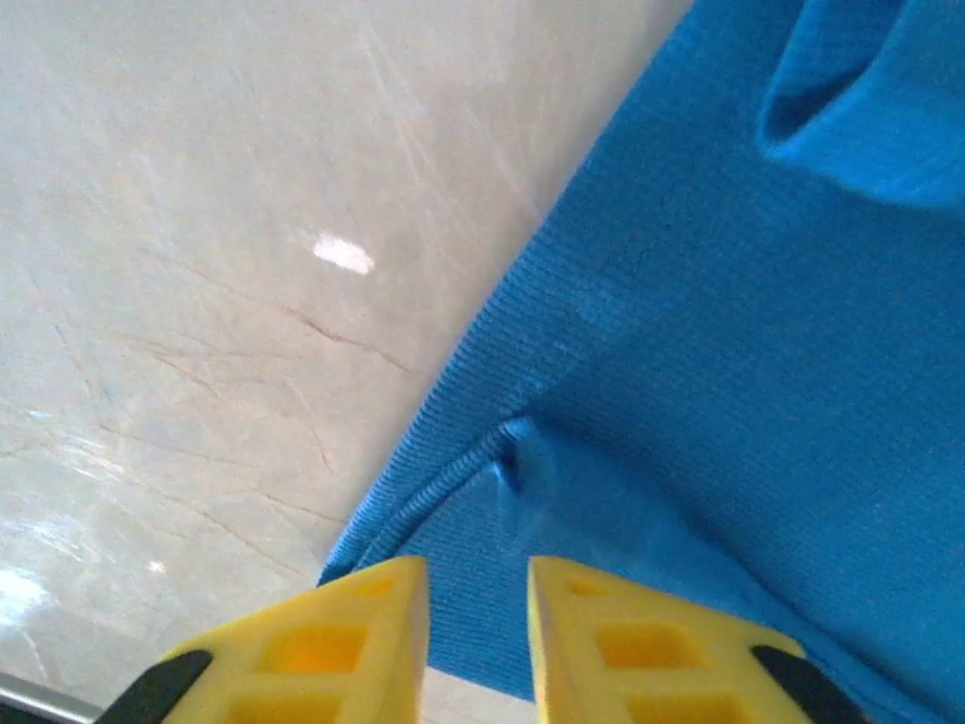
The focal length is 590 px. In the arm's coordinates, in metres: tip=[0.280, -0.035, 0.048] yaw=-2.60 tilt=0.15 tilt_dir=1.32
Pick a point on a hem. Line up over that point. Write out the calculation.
Hem: pixel (453, 498)
Spot straight below the gripper: (493, 462)
Offset right in the image ≈ -0.008 m
Offset up in the image ≈ -0.011 m
Image right, in the arm's axes = (cos(yaw), sin(yaw)) = (cos(-2.60), sin(-2.60)) = (-0.857, -0.516)
Image up, in the arm's axes = (-sin(yaw), cos(yaw)) = (0.516, -0.857)
Move = offset right × image right + offset up × image up = -0.008 × (-0.857, -0.516) + (-0.011) × (0.516, -0.857) = (0.001, 0.014) m
Target = tip + move = (0.280, -0.035) + (0.001, 0.014) = (0.281, -0.021) m
Length of the move = √(0.001² + 0.014²) = 0.014 m
Lined up to begin with (within 0.02 m)? 0.014 < 0.02, so yes
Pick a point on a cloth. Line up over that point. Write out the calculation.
Cloth: pixel (726, 377)
Spot straight below the gripper: (493, 462)
Offset right in the image ≈ 0.041 m
Offset up in the image ≈ 0.022 m
Image right, in the arm's axes = (cos(yaw), sin(yaw)) = (cos(-2.60), sin(-2.60)) = (-0.857, -0.516)
Image up, in the arm's axes = (-sin(yaw), cos(yaw)) = (0.516, -0.857)
Move = offset right × image right + offset up × image up = 0.041 × (-0.857, -0.516) + 0.022 × (0.516, -0.857) = (-0.024, -0.040) m
Target = tip + move = (0.280, -0.035) + (-0.024, -0.040) = (0.256, -0.075) m
Length of the move = √((-0.024)² + (-0.040)²) = 0.047 m
Lined up to begin with (within 0.02 m)? 0.047 ≥ 0.02, so no
